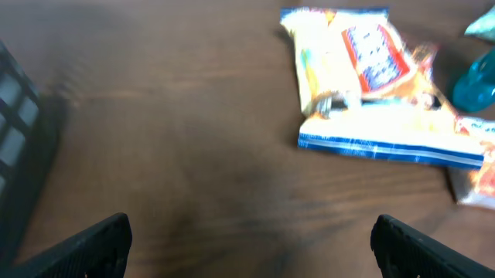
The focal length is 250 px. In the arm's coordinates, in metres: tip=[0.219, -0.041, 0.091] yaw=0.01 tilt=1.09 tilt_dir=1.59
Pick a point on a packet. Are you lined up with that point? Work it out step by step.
Packet: pixel (379, 112)
Spot straight below the gripper: (249, 272)
Error right in the picture ≈ 0.099 m
Error up in the picture ≈ 0.102 m
Picture right, in the arm's axes = (cos(yaw), sin(yaw)) = (cos(0.01), sin(0.01)) = (1.000, 0.010)
Picture up, in the arm's axes = (-sin(yaw), cos(yaw)) = (-0.010, 1.000)
Move = error right × picture right + error up × picture up = 0.099 × (1.000, 0.010) + 0.102 × (-0.010, 1.000) = (0.098, 0.103) m
Target = tip + move = (0.219, -0.041) + (0.098, 0.103) = (0.317, 0.062) m
Length of the move = √(0.098² + 0.103²) = 0.142 m
Lined up (within 0.02 m)? 0.142 ≥ 0.02, so no
